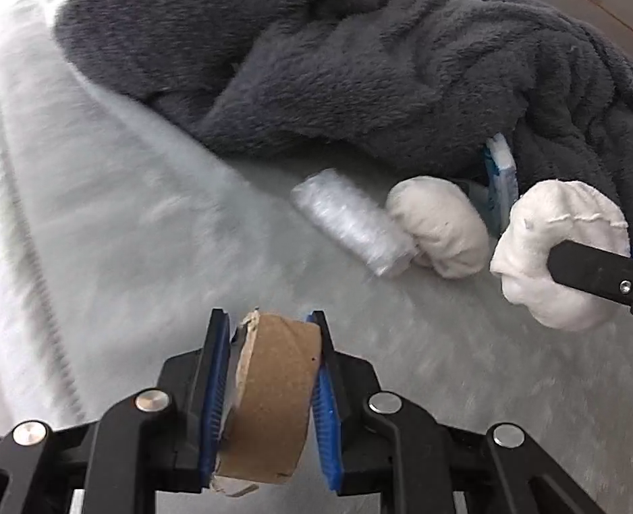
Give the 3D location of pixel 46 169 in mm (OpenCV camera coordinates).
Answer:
(-156, -49, 201)

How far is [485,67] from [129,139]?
0.264 m

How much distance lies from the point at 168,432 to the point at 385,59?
229 mm

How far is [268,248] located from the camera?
204 millimetres

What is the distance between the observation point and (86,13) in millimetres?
194

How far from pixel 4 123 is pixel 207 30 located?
167mm

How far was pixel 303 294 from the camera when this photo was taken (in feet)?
0.628

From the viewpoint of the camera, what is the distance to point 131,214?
19.4 centimetres

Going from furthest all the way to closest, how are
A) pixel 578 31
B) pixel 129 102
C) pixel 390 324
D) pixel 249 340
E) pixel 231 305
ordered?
pixel 578 31 > pixel 129 102 > pixel 390 324 > pixel 231 305 > pixel 249 340

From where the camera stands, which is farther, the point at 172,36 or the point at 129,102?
the point at 129,102

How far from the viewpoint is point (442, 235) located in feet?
0.713

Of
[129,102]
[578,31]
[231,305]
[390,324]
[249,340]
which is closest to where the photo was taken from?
[249,340]

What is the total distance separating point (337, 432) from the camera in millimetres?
79

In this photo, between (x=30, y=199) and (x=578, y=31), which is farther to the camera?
(x=578, y=31)

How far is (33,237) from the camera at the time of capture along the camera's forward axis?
0.172m

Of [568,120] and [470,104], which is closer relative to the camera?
[470,104]

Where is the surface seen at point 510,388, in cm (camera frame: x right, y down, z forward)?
(10.0, 6.8, 18.9)

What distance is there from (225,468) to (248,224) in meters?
0.139

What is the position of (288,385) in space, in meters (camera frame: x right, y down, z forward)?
(-0.006, 0.029, 0.091)

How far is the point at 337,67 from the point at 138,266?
5.85 inches

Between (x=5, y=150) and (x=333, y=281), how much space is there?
223 mm

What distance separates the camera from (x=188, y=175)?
0.222 m

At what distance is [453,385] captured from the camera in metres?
0.179
